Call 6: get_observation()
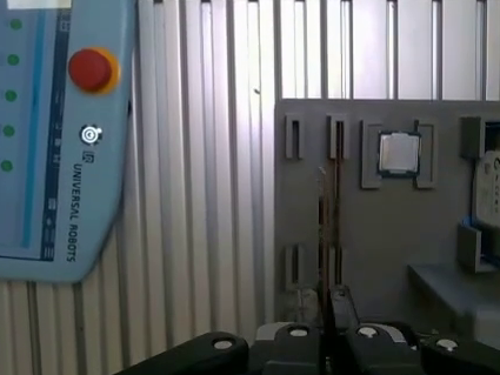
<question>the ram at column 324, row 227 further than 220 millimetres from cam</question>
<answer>Yep</answer>
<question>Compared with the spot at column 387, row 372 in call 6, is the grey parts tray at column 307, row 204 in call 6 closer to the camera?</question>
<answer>Nope</answer>
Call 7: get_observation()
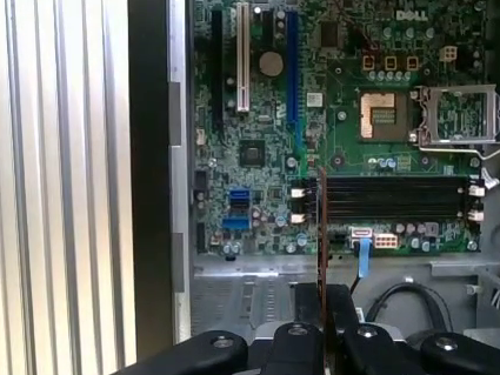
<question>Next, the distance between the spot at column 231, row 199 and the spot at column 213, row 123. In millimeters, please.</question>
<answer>65</answer>
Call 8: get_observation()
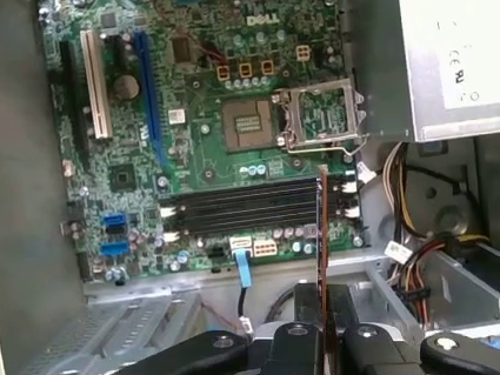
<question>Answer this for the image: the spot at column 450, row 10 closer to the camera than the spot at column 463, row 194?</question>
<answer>Yep</answer>
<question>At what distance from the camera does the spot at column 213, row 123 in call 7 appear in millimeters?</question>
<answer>387</answer>
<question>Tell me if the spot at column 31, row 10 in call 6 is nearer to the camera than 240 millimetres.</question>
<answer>Nope</answer>
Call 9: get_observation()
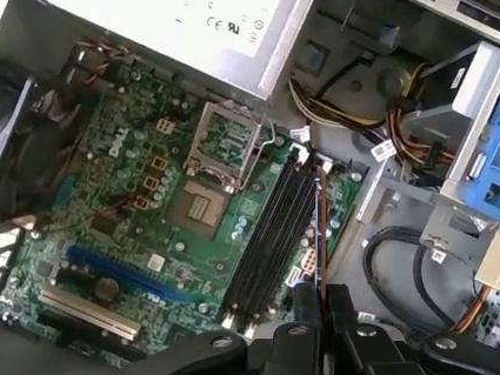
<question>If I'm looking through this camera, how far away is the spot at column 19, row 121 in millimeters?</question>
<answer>265</answer>
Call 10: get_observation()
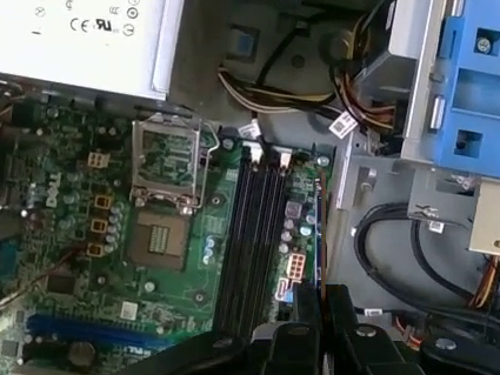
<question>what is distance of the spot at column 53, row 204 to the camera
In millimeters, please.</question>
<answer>359</answer>
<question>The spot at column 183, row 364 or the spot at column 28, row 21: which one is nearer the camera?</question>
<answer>spot at column 183, row 364</answer>
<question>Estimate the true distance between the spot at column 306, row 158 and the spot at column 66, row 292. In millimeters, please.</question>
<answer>207</answer>
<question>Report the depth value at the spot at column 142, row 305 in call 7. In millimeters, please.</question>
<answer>244</answer>
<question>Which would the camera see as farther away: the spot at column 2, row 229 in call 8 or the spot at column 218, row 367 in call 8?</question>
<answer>spot at column 2, row 229 in call 8</answer>
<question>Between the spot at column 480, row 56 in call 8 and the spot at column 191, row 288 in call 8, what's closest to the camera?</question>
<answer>spot at column 480, row 56 in call 8</answer>
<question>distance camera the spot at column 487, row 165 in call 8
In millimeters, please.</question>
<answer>372</answer>
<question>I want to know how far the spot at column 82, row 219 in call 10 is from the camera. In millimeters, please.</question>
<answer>358</answer>
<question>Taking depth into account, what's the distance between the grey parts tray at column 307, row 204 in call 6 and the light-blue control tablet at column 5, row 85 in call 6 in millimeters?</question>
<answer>260</answer>
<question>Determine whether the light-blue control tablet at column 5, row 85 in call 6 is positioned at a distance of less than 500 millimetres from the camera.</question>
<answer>Yep</answer>
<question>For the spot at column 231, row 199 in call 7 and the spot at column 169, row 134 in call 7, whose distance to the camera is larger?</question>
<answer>spot at column 231, row 199 in call 7</answer>
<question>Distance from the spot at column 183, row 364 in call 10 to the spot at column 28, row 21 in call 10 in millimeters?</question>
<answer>173</answer>
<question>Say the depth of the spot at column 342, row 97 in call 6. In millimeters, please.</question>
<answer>393</answer>
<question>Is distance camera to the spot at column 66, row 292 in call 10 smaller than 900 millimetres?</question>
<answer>Yep</answer>
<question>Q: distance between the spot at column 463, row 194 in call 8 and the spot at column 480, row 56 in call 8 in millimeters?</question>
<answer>186</answer>
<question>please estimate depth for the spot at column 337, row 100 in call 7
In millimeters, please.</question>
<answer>381</answer>
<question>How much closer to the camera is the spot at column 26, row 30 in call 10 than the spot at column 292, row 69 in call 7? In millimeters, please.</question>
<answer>166</answer>
